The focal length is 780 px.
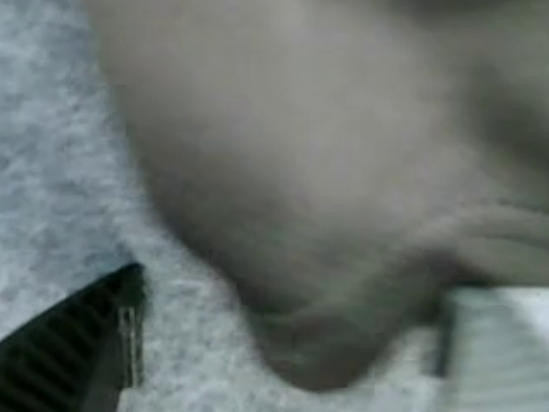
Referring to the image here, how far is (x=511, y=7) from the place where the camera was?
12.1 cm

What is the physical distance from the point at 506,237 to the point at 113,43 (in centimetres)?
6.9

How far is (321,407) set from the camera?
14.6 centimetres

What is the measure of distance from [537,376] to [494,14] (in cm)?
5.2

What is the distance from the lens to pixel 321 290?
131 mm

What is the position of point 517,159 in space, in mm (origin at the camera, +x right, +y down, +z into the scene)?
(37, -7, 128)

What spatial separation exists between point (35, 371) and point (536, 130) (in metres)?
0.08

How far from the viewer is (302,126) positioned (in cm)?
11.9

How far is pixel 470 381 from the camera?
103 millimetres

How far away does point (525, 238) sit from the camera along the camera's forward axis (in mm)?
131

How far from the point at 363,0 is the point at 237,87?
0.87 inches

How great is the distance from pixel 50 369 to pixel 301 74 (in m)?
0.06

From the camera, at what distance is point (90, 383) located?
4.05 inches

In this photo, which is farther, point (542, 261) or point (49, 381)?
point (542, 261)

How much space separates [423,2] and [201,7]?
0.109 feet

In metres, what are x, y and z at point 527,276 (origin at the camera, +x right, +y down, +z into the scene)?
(0.040, 0.011, 0.132)

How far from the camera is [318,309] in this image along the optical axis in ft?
0.43

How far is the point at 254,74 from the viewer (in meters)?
0.12

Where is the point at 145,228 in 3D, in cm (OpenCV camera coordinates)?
(-2.2, 0.4, 13.3)
